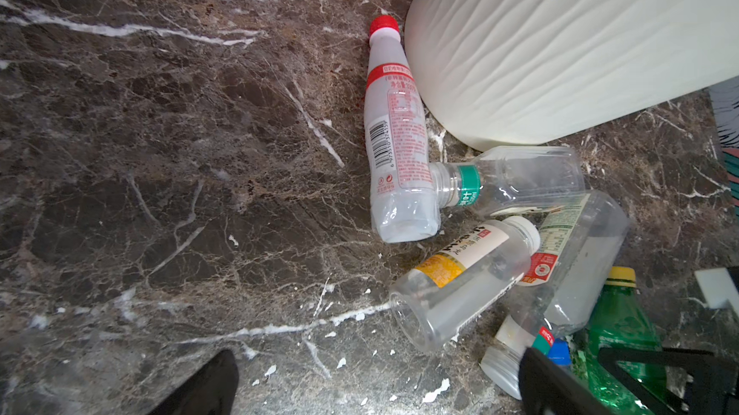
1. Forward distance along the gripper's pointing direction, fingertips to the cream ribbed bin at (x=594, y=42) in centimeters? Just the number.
13.3
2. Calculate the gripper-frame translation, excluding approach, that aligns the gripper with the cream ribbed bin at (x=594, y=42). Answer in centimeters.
13.2 right, 9.1 up
